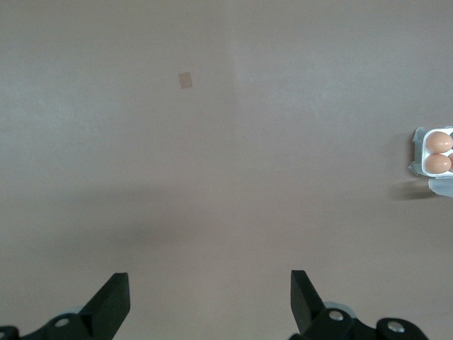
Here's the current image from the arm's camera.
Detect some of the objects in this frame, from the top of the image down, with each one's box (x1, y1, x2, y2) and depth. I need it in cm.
clear plastic egg carton: [409, 126, 453, 197], 56.3 cm
brown egg: [426, 131, 453, 154], 54.3 cm
brown egg: [425, 154, 452, 174], 55.1 cm

